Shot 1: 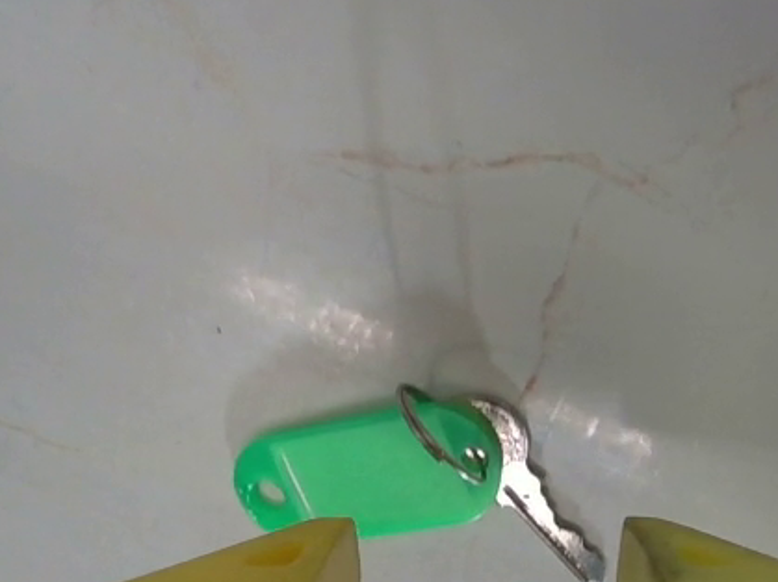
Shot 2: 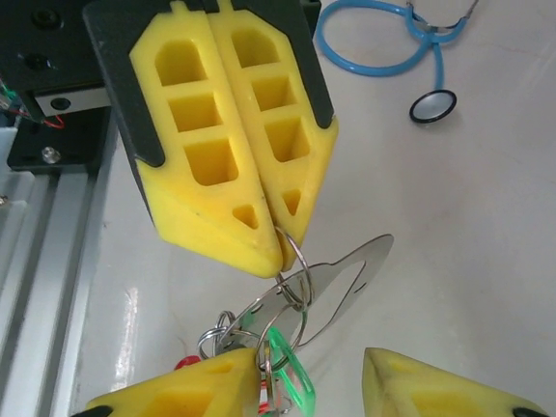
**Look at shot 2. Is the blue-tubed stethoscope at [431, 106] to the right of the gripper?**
Yes

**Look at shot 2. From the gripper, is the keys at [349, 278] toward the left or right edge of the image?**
right

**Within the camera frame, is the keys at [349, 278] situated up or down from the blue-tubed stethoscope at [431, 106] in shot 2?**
down

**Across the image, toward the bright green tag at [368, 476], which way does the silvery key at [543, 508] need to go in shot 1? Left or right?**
left

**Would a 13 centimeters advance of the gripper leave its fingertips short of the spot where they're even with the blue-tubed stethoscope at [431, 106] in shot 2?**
Yes

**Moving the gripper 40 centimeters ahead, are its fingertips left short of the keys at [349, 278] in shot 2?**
No

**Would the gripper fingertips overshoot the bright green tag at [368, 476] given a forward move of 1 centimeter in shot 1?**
No

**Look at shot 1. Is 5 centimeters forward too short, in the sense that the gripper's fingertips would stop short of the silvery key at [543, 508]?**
No

